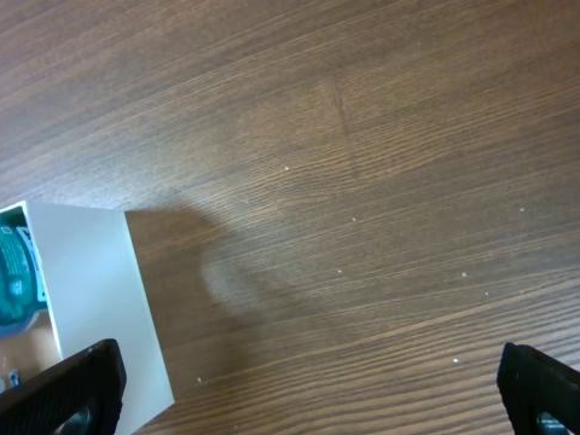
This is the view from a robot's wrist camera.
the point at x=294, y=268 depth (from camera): 34 cm
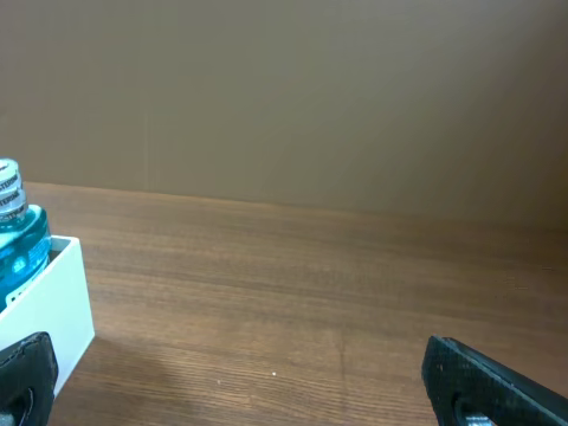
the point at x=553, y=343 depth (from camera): 40 cm
